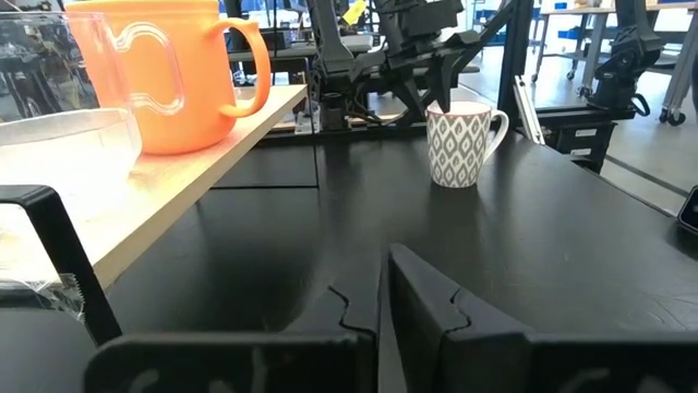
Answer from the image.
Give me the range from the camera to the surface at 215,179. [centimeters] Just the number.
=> 22.9
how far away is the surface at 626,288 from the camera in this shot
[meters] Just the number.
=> 0.304
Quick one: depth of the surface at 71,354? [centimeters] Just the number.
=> 28.0
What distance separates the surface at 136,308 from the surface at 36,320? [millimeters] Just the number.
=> 90
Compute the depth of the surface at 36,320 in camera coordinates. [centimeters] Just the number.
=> 31.7
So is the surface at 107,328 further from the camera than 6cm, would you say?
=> Yes.
